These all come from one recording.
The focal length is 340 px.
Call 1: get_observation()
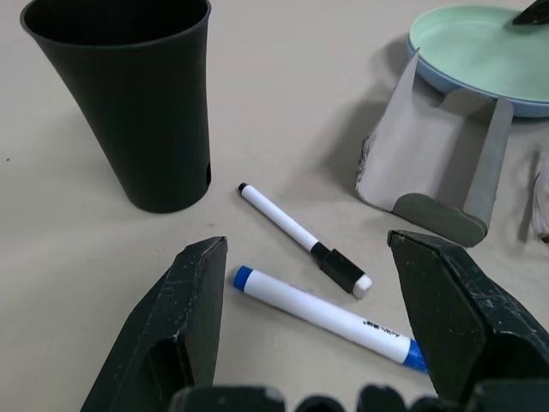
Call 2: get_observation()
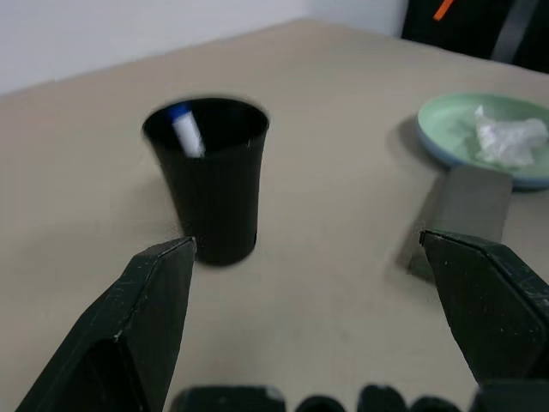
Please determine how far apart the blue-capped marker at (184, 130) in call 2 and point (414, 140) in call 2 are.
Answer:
0.299 m
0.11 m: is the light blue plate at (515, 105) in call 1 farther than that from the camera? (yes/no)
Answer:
yes
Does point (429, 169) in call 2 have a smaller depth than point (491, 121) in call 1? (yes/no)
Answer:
no
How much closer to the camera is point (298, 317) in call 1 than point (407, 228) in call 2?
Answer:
0.133 m
